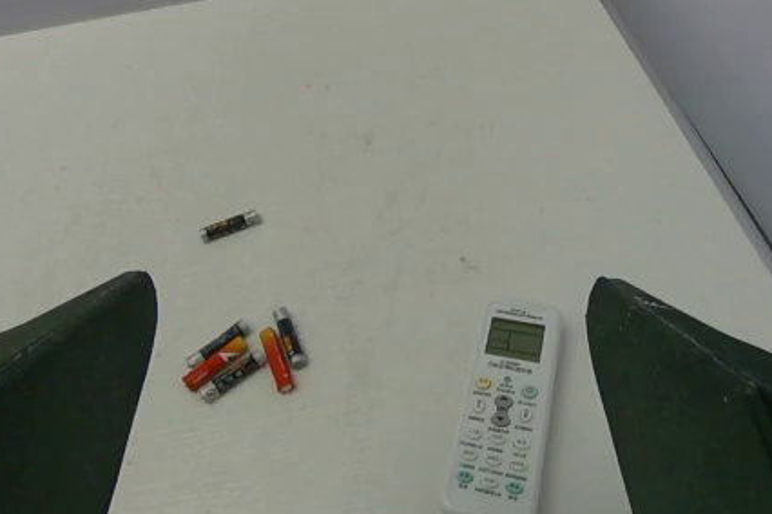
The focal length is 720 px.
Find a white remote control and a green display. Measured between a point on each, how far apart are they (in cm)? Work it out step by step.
White remote control: at (501, 440), depth ≈ 38.3 cm
Green display: at (517, 341), depth ≈ 41.5 cm
Difference in the image plane ≈ 4.9 cm
Depth difference = 41.5 − 38.3 = 3.2 cm
Total distance = √(difference in the image plane² + depth difference²) = √(4.9² + 3.2²) = 5.9 cm
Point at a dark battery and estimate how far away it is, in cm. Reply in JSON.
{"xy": [243, 219], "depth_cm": 50.9}
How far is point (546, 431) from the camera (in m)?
0.384
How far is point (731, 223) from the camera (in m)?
0.469
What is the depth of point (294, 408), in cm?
41.7
